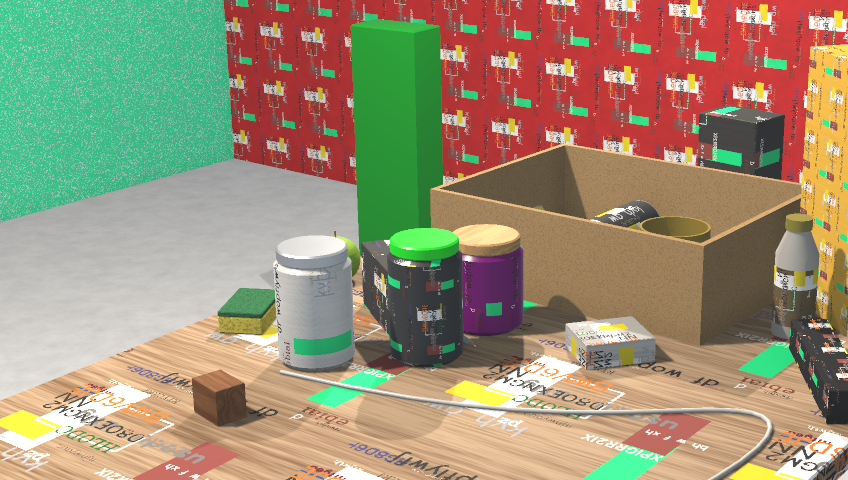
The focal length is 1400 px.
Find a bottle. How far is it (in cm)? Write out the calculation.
Pixel: (795, 275)
Opposite edges: (793, 318), (799, 214)
Size in the image = √((799 - 793)² + (318 - 214)²) = 104 px
True size ≈ 12.0 cm
Depth = focal length × true size / size in the image = 1400 × 12.0 / 104 = 161.5 cm
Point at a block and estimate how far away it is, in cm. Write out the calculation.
Pixel: (219, 397)
Opposite edges: (217, 370), (221, 425)
Size in the image = √((221 - 217)² + (425 - 370)²) = 55 px
True size ≈ 5.9 cm
Depth = focal length × true size / size in the image = 1400 × 5.9 / 55 = 150.2 cm
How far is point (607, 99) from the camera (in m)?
4.345
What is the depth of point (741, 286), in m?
1.652
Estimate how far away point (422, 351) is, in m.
1.545
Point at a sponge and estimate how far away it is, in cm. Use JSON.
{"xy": [248, 312], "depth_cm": 165.6}
